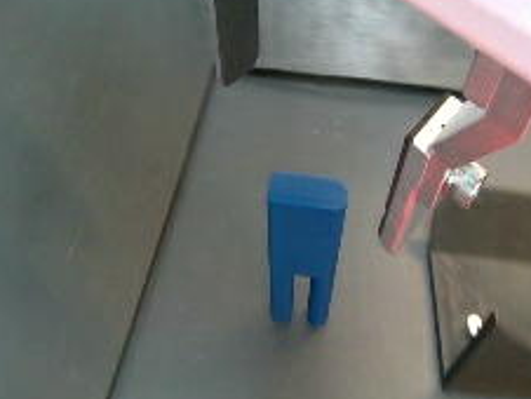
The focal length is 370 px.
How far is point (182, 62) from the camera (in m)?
0.342
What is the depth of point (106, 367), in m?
0.227
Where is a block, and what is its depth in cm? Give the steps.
Pixel: (306, 214)
Edges: (268, 244), (336, 253)
Apparent span = √((336 - 268)² + (253 - 244)²) = 69 px
Actual span ≈ 3.7 cm
Depth = focal length · actual span / apparent span = 370 · 3.7 / 69 = 19.8 cm
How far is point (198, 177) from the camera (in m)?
0.318
